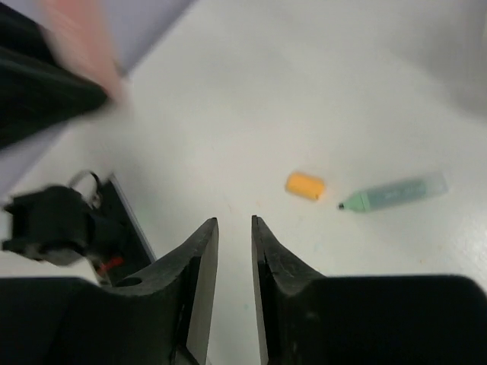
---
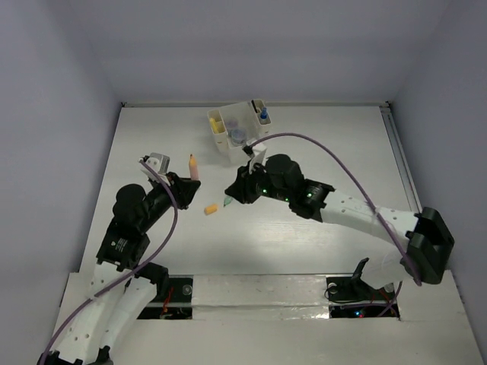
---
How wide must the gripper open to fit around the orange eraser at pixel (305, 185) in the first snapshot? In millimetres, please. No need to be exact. About 27 mm.
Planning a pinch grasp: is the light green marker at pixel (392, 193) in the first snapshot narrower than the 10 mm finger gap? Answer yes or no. No.
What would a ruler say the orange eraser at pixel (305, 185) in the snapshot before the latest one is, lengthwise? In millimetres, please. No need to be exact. About 47 mm.
